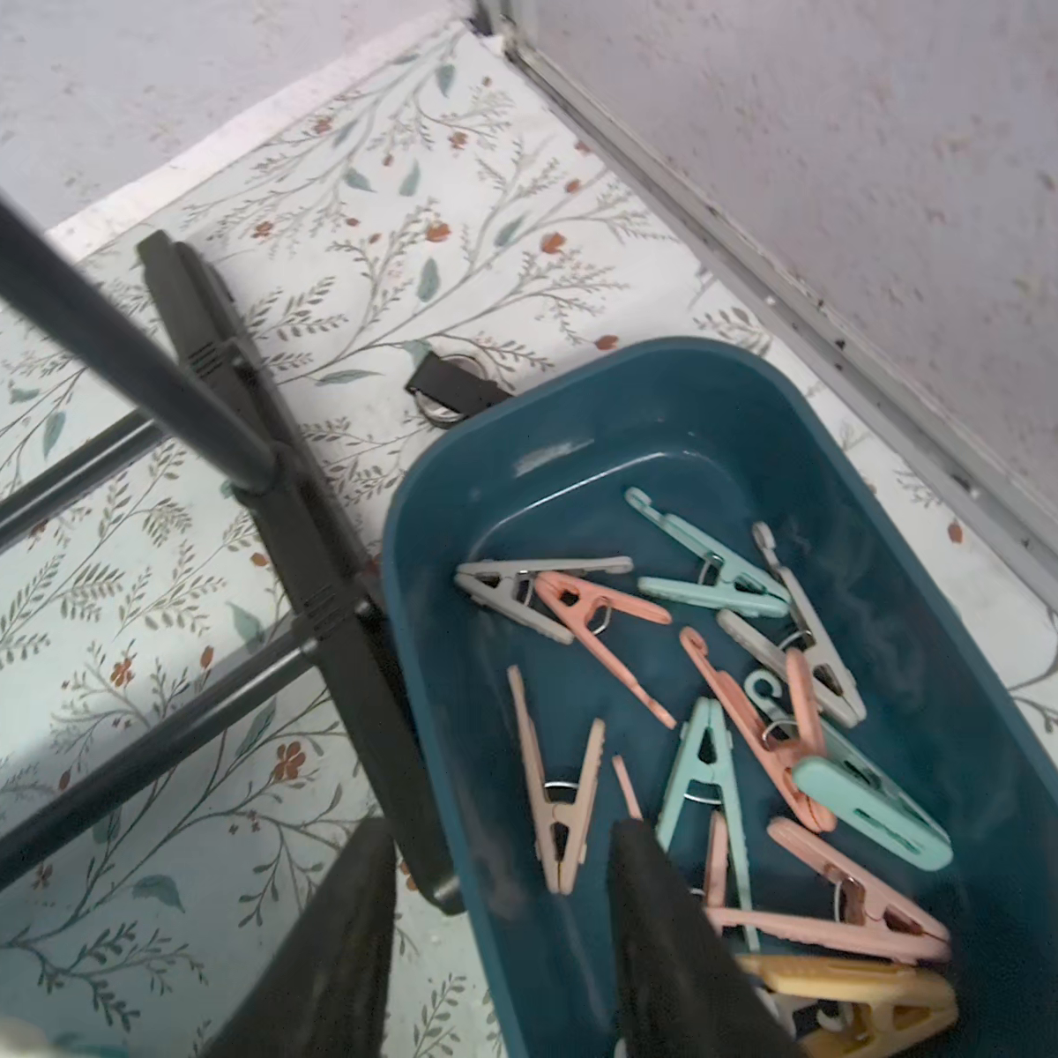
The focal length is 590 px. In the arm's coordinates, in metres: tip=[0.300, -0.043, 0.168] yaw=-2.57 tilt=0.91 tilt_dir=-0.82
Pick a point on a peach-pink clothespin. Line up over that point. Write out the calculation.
Peach-pink clothespin: at (777, 755)
Spot straight below the gripper: (588, 829)
Offset right in the image ≈ 0.069 m
Offset up in the image ≈ 0.024 m
Image right, in the arm's axes = (cos(yaw), sin(yaw)) = (cos(-2.57), sin(-2.57)) = (-0.841, -0.541)
Image up, in the arm's axes = (-sin(yaw), cos(yaw)) = (0.541, -0.841)
Move = offset right × image right + offset up × image up = 0.069 × (-0.841, -0.541) + 0.024 × (0.541, -0.841) = (-0.045, -0.058) m
Goal = tip + move = (0.300, -0.043) + (-0.045, -0.058) = (0.255, -0.101) m
Length of the move = √((-0.045)² + (-0.058)²) = 0.073 m
Lined up already (within 0.02 m)? 0.073 ≥ 0.02, so no
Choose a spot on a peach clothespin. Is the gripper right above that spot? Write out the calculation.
Peach clothespin: at (571, 597)
Spot straight below the gripper: (588, 829)
Offset right in the image ≈ -0.004 m
Offset up in the image ≈ 0.087 m
Image right, in the arm's axes = (cos(yaw), sin(yaw)) = (cos(-2.57), sin(-2.57)) = (-0.841, -0.541)
Image up, in the arm's axes = (-sin(yaw), cos(yaw)) = (0.541, -0.841)
Move = offset right × image right + offset up × image up = -0.004 × (-0.841, -0.541) + 0.087 × (0.541, -0.841) = (0.050, -0.071) m
Goal = tip + move = (0.300, -0.043) + (0.050, -0.071) = (0.350, -0.114) m
Length of the move = √(0.050² + (-0.071)²) = 0.087 m
Lined up (within 0.02 m)? 0.087 ≥ 0.02, so no
